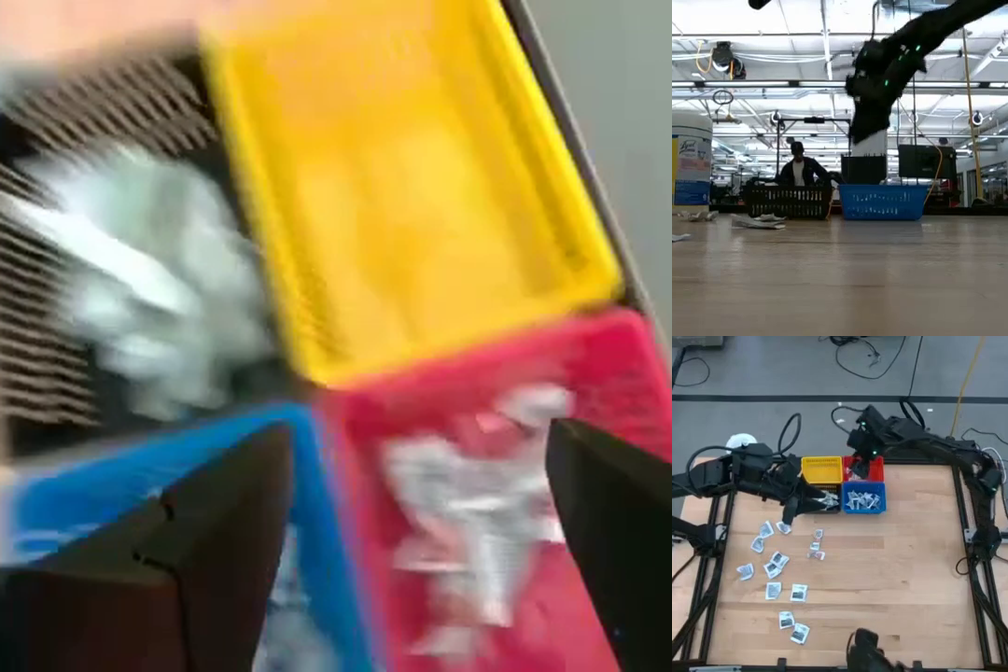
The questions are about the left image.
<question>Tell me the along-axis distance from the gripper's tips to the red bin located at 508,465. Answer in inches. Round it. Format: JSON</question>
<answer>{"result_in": 4}</answer>
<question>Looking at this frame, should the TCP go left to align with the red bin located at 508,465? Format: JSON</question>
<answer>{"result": false}</answer>
